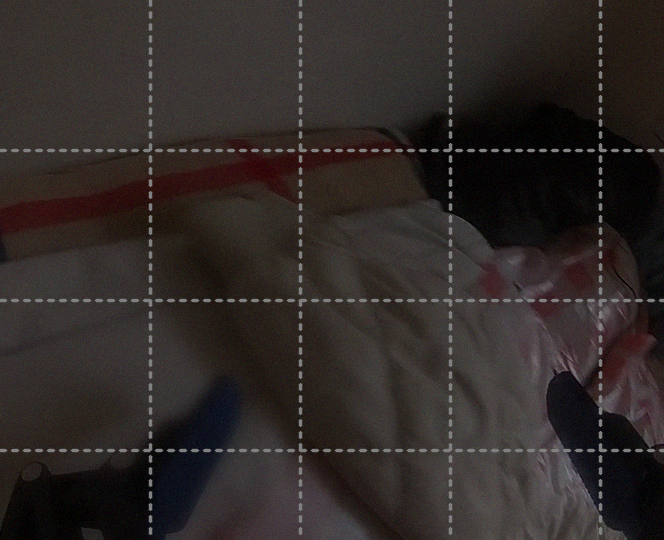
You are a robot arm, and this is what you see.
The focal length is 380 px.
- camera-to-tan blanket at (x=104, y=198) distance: 8.1 inches.
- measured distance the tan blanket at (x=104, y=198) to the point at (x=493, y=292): 12.7 inches.
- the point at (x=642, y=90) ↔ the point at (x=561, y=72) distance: 12.3 inches.
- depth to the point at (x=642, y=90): 26.6 inches.
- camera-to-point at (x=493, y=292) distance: 12.9 inches.
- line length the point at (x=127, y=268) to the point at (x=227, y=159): 5.6 inches.
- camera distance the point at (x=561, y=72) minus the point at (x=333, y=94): 11.3 inches.
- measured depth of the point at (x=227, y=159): 11.3 inches.
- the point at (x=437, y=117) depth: 21.2 inches.
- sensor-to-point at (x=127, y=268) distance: 6.8 inches.
